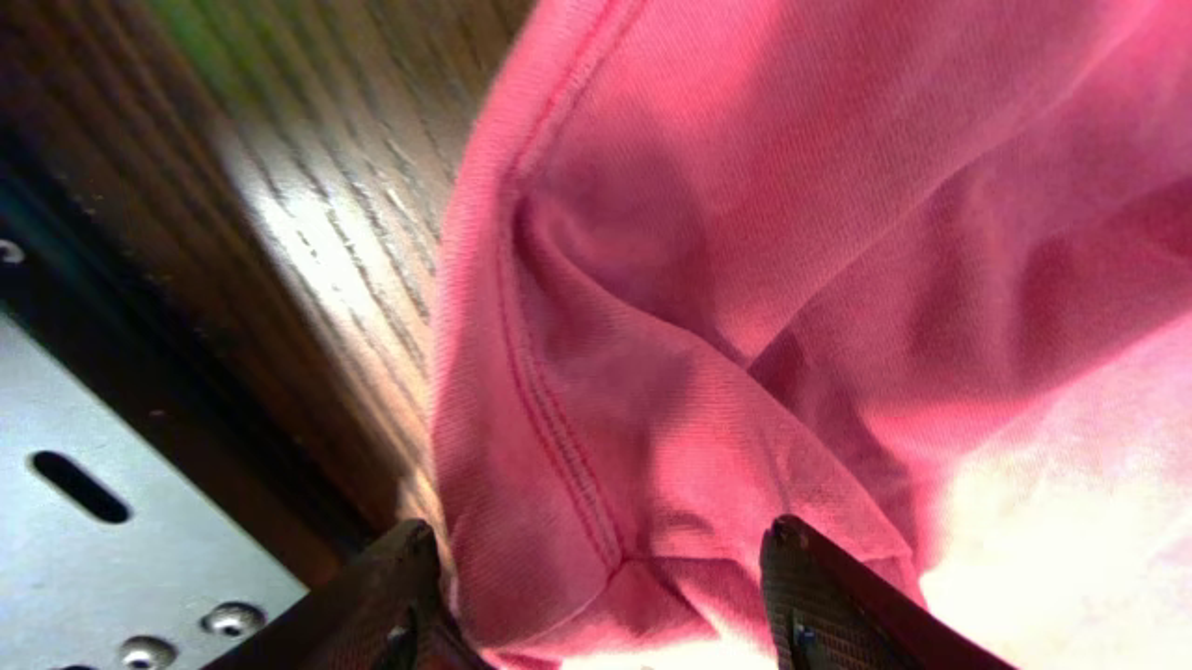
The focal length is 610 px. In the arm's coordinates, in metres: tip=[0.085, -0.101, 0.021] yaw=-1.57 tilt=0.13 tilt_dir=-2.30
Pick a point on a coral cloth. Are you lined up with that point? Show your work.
Coral cloth: at (816, 263)
Spot straight below the gripper: (587, 482)
Error right in the image ≈ 0.042 m
Error up in the image ≈ 0.035 m
Image right, in the arm's axes = (cos(yaw), sin(yaw)) = (cos(-1.57), sin(-1.57)) = (0.001, -1.000)
Image up, in the arm's axes = (-sin(yaw), cos(yaw)) = (1.000, 0.001)
Move = error right * image right + error up * image up = 0.042 * (0.001, -1.000) + 0.035 * (1.000, 0.001) = (0.035, -0.042) m
New position = tip + move = (0.085, -0.101) + (0.035, -0.042) = (0.120, -0.143) m
Length of the move = sqrt(0.035^2 + (-0.042)^2) = 0.055 m
Lined up (within 0.02 m)? 0.055 >= 0.02, so no
